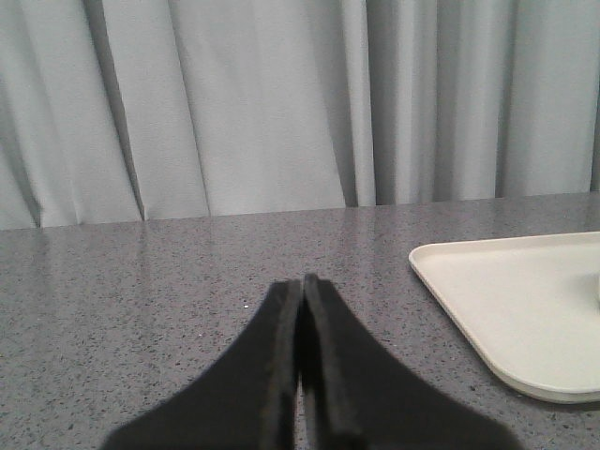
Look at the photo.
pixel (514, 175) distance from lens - 68.4 centimetres
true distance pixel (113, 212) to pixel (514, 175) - 57.4 centimetres
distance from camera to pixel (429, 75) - 63.4 centimetres
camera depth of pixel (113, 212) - 62.5 centimetres
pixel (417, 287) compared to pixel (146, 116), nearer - pixel (417, 287)
